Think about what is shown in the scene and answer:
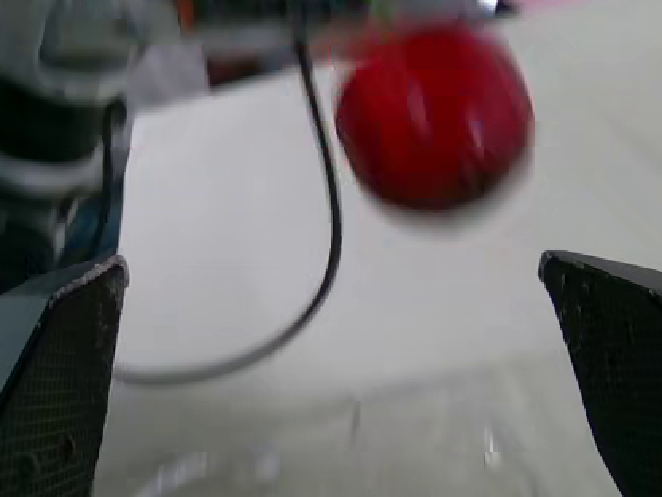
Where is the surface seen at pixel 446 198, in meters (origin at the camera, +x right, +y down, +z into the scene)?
(0.017, -0.007, 0.093)

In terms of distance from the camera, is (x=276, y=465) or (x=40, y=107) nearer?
(x=40, y=107)

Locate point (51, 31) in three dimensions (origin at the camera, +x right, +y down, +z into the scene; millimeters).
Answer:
(-103, -80, 220)

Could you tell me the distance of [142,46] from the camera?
0.800ft

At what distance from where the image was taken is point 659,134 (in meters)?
0.439

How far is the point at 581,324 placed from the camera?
0.095m

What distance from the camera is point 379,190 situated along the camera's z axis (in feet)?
0.308

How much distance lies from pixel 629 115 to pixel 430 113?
16.93 inches

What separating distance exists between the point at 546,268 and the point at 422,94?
0.037 m

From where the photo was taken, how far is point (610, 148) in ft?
1.429

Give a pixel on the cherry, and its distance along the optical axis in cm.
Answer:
(435, 115), 8.7 cm

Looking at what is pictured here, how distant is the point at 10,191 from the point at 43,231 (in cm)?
2.7

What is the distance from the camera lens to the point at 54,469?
2.68 inches

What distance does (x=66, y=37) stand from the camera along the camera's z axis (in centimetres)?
22.4

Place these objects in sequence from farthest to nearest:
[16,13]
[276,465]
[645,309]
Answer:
[276,465] > [16,13] > [645,309]

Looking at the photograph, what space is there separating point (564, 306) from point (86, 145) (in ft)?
0.752

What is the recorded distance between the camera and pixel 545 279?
105mm

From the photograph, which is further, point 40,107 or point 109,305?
point 40,107
